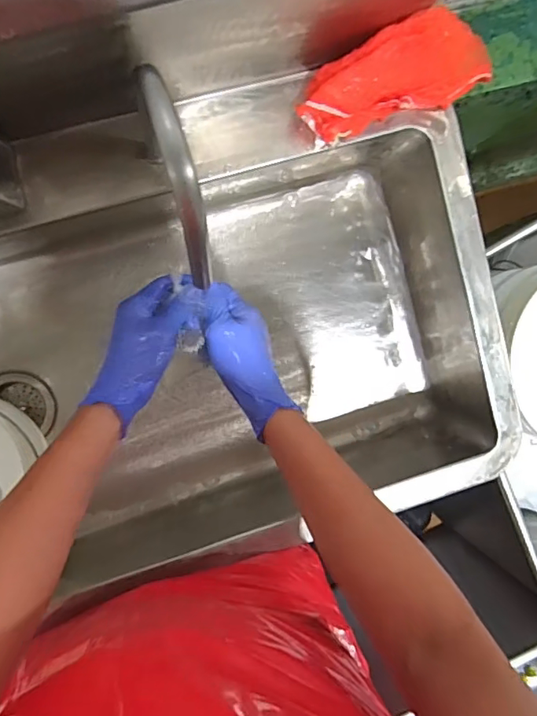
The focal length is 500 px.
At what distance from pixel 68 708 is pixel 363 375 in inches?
24.37

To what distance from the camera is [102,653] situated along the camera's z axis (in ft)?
1.145

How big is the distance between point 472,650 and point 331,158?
2.193 ft

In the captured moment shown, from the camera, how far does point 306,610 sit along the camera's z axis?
500mm

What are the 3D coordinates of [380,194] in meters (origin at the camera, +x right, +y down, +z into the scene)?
(0.177, -0.258, 0.782)

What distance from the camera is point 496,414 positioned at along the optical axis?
672 mm

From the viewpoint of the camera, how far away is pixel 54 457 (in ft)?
1.359

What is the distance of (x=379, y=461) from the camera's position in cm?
78.9

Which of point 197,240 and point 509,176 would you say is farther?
point 509,176

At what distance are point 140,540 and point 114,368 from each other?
1.378 feet

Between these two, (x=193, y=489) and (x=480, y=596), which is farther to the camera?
(x=480, y=596)

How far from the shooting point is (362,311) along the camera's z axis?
81.5 cm

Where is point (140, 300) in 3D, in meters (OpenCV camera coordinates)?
(-0.131, -0.059, 0.507)

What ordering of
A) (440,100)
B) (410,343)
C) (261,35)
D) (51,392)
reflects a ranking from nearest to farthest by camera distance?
(261,35)
(440,100)
(51,392)
(410,343)

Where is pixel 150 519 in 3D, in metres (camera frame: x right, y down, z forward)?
(-0.188, 0.257, 0.793)

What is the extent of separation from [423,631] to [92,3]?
51.1cm

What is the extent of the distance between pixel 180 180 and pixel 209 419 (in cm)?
50.5

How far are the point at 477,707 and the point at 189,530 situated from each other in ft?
1.727

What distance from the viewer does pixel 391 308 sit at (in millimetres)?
814

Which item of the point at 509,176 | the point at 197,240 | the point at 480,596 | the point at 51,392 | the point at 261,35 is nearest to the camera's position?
the point at 197,240

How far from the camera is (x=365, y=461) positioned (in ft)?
2.584

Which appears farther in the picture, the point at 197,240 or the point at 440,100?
the point at 440,100

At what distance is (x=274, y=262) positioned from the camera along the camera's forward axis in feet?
2.583
